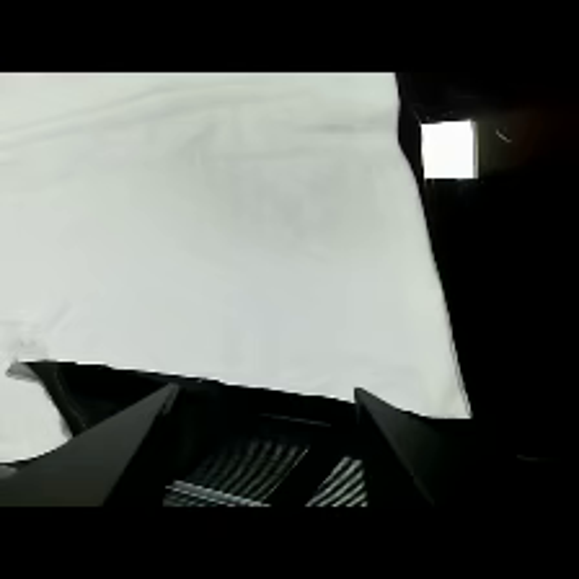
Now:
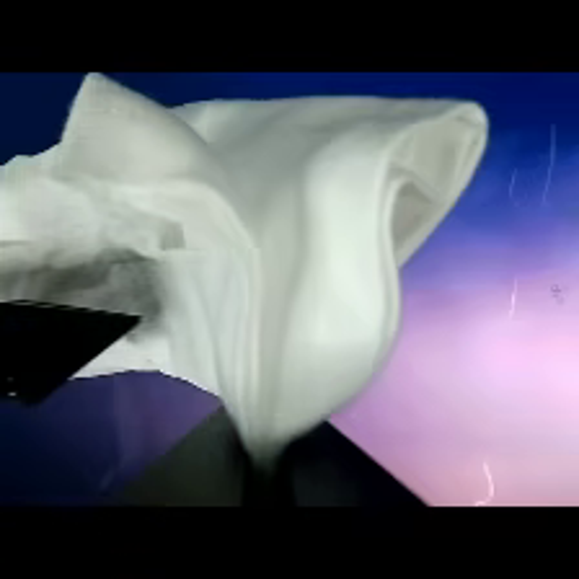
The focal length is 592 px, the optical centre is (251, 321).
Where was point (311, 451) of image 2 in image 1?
on the gripper
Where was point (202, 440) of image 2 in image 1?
on the gripper
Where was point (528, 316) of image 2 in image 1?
out of view
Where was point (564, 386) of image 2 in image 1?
out of view
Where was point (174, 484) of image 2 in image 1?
on the gripper
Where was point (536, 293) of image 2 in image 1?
out of view
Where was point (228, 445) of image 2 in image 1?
on the gripper
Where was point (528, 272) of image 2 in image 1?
out of view
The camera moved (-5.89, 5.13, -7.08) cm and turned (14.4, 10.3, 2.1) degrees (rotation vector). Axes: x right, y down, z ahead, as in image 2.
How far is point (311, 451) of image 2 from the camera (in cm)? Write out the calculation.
In image 1: it moves with the camera, so can't triangulate
Depth by eye ≈ 12.2 cm
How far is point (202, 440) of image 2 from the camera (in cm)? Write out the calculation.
In image 1: it moves with the camera, so can't triangulate
Depth by eye ≈ 12.6 cm
